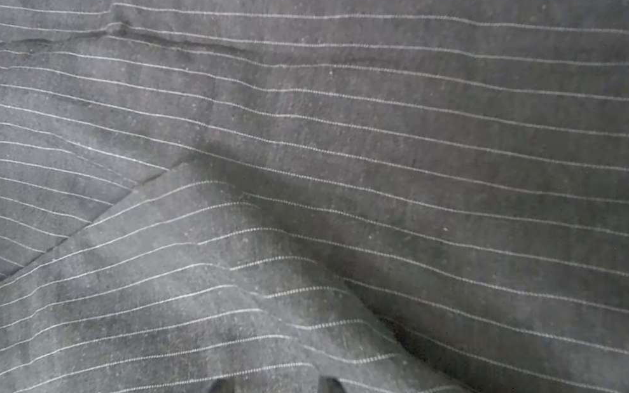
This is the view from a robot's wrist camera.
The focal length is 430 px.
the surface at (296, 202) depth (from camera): 186mm.
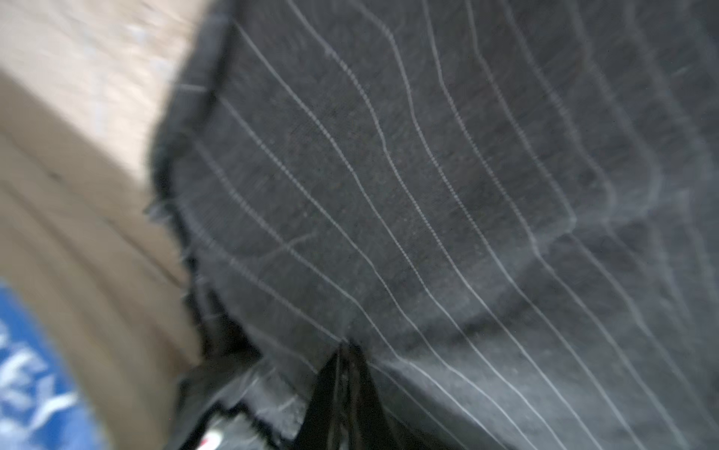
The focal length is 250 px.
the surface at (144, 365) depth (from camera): 70mm.
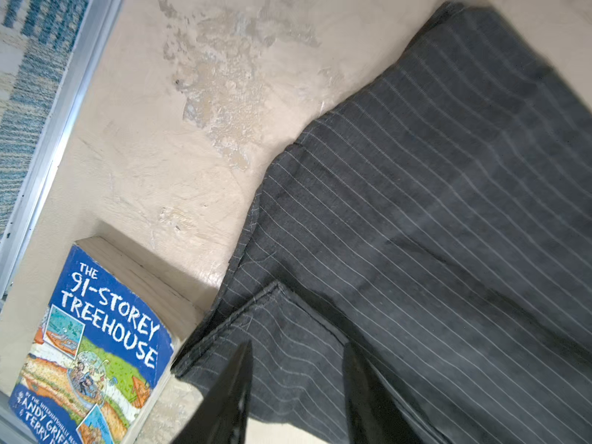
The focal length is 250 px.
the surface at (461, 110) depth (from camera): 182mm.
